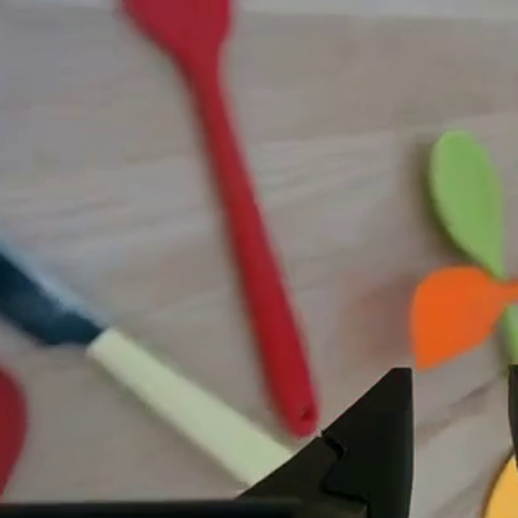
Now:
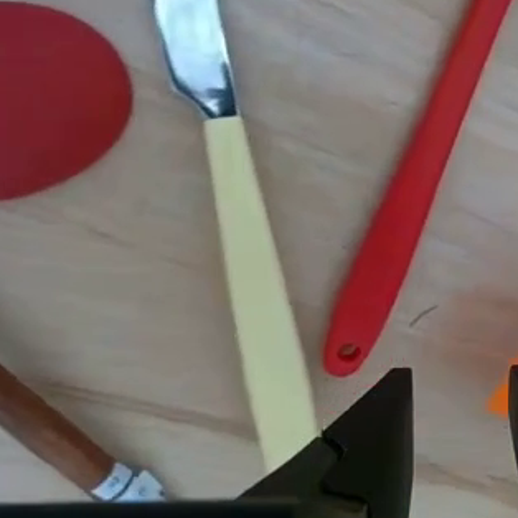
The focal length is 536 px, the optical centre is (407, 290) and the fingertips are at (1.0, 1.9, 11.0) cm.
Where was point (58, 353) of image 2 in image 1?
out of view
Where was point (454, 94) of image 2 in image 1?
[240, 191]
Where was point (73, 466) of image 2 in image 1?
out of view
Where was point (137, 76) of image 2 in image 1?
[9, 361]
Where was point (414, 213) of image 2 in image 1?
[273, 290]
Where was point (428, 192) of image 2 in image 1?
[269, 268]
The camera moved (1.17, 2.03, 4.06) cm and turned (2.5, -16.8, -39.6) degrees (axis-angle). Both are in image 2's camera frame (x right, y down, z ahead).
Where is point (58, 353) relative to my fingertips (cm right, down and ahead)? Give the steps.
In image 1: out of view, so can't triangulate
Depth ≈ 15.5 cm
Right of the camera = (x - centre x) * depth / focal length = (58 - 407) * 15.5 / 536 = -10.1 cm
Down from the camera = (y - centre y) * depth / focal length = (353 - 290) * 15.5 / 536 = 1.8 cm
From the fingertips = (right, down, depth) - fingertips = (-10.1, 1.8, 15.5) - (1.0, 1.9, 11.0) = (-11.1, -0.1, 4.5) cm
If I closed now, would that point be between the fingertips? no
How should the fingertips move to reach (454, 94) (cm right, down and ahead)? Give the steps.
In image 1: (240, 191)
Lens distortion: small
Without the rotation = (240, 191) rotated by (-2.5, 16.8, 39.6) degrees = (480, 186)
Parallax in y = 186 - 94 = 92 px
Pixels from centre = 186 - 290 = -104 px
Depth = (focal length * move down - pixels from centre * move ahead) / parallax = (536 * 2.03 - (-104) * 4.06) / 92 = (1088.08 - (-422.24)) / 92 = 1510.32 / 92 = 16.4 cm
Right of the camera = (x - centre x) * depth / focal length = (454 - 407) * 16.4 / 536 = 1.4 cm
Down from the camera = (y - centre y) * depth / focal length = (94 - 290) * 16.4 / 536 = -6.0 cm
From the fingertips = (right, down, depth) - fingertips = (1.4, -6.0, 16.4) - (1.0, 1.9, 11.0) = (0.4, -7.9, 5.4) cm
If I closed now, would that point be between the fingertips? no
